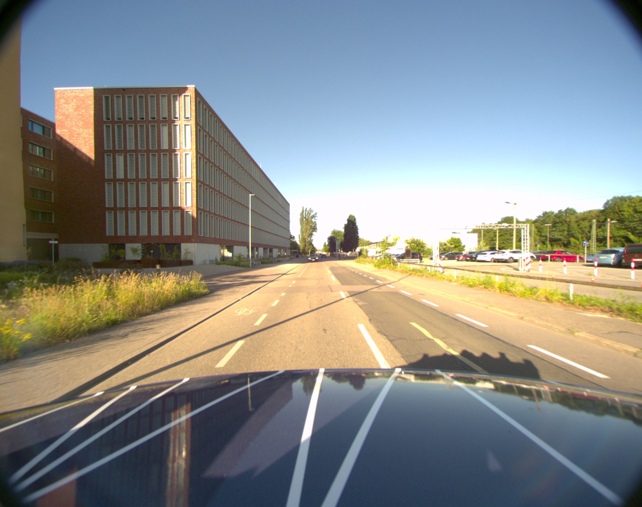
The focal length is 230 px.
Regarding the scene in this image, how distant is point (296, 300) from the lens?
8.59m

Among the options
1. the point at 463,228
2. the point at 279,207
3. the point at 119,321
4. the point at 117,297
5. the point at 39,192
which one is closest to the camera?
the point at 119,321

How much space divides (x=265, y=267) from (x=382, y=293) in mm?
21238

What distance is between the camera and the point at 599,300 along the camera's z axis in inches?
297

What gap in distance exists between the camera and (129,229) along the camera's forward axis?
26735 millimetres

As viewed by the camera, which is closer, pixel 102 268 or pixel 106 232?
pixel 102 268

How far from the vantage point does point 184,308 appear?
7.45m

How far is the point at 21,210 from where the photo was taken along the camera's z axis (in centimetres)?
1862

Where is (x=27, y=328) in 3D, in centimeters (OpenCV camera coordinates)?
(-528, 129, 404)

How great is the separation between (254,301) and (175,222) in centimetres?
2399

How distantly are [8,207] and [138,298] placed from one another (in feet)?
74.4

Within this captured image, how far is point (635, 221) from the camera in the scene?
79.9 m

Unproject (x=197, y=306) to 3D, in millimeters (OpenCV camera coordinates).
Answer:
(-4204, 1713, 7597)

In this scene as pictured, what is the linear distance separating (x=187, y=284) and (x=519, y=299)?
12.7m

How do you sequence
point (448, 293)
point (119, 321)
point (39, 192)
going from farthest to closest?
point (39, 192) → point (448, 293) → point (119, 321)

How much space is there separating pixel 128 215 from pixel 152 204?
312cm

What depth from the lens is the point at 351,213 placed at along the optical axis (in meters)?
75.2

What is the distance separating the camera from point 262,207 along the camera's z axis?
5307 centimetres

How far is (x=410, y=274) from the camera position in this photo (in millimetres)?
17182

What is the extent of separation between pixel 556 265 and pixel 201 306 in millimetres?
29611

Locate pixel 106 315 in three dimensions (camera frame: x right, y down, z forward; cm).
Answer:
(-493, 136, 515)

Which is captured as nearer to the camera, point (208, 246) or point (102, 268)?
point (102, 268)

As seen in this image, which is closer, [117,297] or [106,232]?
[117,297]
